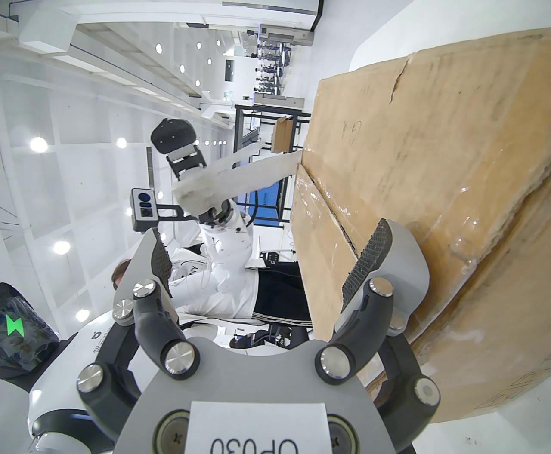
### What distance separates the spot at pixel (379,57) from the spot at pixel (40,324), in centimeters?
approx. 96.9 cm

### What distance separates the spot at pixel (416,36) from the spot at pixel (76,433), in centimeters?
approx. 87.7 cm

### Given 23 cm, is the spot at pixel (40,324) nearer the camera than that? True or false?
false

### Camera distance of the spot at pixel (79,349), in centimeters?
approx. 40.9 cm

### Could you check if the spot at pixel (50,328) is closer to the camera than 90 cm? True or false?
true

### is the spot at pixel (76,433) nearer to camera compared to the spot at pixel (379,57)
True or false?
true

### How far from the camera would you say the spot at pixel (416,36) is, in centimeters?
approx. 29.2 cm

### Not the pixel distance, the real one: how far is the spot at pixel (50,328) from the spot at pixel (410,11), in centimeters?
approx. 99.7 cm

